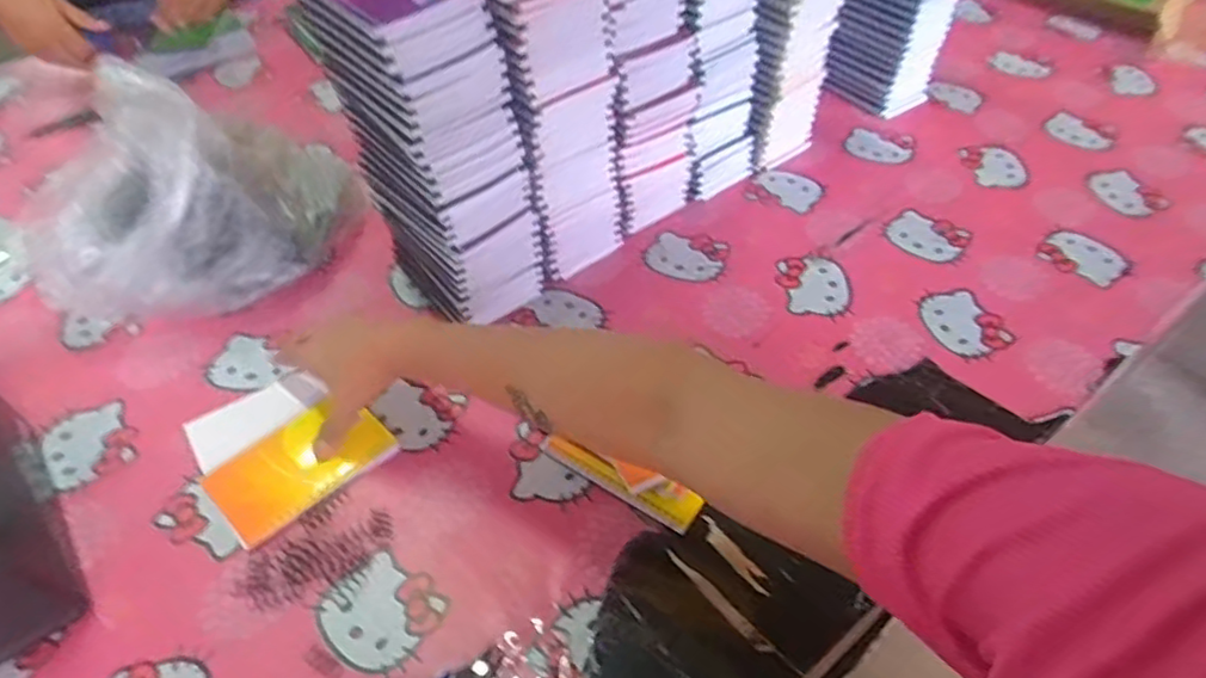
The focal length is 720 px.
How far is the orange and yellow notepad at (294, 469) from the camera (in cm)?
58.7
